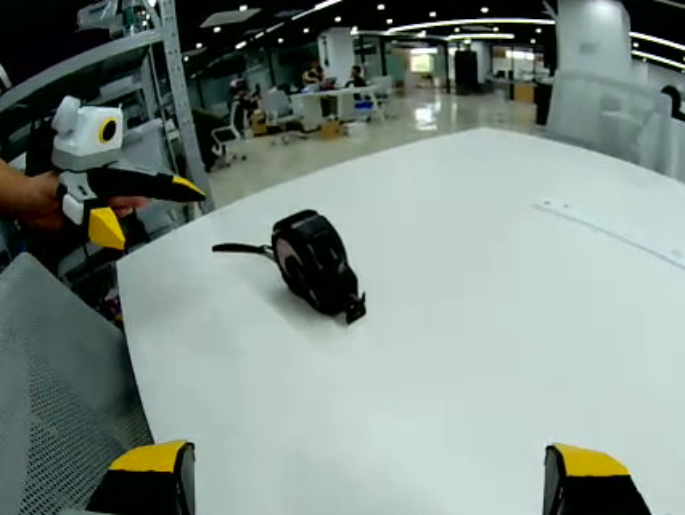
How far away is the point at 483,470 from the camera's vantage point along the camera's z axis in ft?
0.544

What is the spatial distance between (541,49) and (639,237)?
235.37 inches

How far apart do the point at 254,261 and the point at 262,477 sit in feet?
0.929

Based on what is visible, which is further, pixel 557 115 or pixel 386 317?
pixel 557 115

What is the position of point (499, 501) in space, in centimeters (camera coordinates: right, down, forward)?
(8.9, 14.2, 14.5)

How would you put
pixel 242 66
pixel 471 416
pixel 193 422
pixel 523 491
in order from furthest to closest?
pixel 242 66, pixel 193 422, pixel 471 416, pixel 523 491

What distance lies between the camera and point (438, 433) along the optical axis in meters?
0.196

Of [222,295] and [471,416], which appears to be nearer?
[471,416]

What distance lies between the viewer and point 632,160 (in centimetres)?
76.0

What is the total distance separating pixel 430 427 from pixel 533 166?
0.606m

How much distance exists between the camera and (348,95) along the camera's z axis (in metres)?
4.585

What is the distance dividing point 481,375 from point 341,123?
4822 mm

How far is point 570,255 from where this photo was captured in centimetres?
33.6

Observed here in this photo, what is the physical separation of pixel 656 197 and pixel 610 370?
1.693 ft

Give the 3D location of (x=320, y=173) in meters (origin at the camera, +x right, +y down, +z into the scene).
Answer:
(-0.048, -0.180, 0.713)

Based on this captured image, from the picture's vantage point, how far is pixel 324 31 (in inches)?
200.83

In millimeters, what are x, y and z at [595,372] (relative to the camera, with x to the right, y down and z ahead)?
(198, 89, 202)

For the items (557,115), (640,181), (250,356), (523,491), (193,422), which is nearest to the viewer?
(523,491)

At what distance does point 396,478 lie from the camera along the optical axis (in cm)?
17.3

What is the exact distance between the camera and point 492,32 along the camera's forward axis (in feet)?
15.256

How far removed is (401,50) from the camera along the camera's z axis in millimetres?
5249

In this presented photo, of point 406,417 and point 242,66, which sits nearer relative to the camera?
point 406,417

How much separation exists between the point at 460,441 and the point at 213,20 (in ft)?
20.486
